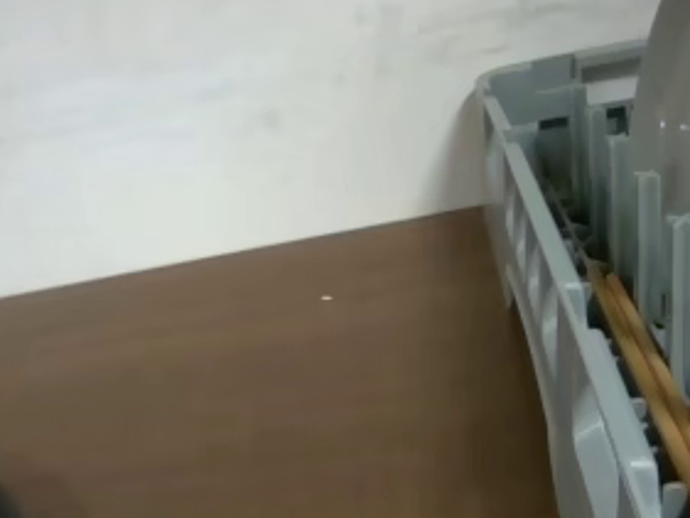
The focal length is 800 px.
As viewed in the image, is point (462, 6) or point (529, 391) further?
point (462, 6)

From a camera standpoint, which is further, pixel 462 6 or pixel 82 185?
pixel 82 185

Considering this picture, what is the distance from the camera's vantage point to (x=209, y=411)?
0.446 metres

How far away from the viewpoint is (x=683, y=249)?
1.088 feet

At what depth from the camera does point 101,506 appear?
388 mm

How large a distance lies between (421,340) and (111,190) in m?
0.293

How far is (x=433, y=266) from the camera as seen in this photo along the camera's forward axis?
1.803ft

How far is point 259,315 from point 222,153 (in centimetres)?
14.4

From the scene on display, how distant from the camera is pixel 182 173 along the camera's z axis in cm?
61.7

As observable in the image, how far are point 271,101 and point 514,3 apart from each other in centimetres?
18.3

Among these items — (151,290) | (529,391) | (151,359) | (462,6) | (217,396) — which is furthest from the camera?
(151,290)

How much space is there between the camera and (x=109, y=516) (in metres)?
0.381

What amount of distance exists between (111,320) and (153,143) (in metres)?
0.137

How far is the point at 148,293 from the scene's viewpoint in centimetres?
60.7

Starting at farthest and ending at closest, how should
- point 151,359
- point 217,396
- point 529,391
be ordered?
1. point 151,359
2. point 217,396
3. point 529,391

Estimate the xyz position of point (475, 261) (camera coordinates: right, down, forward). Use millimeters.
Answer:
(87, 2, 540)

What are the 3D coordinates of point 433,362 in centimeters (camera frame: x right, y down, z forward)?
(4.9, 5.8, 44.3)

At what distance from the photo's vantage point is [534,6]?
0.563 m

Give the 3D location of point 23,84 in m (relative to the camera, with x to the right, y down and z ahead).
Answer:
(-0.236, -0.127, 0.590)

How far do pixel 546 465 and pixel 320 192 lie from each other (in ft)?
1.071

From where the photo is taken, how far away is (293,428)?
415 millimetres

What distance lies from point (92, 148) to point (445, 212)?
275mm

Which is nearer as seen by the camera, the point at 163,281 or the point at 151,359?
the point at 151,359
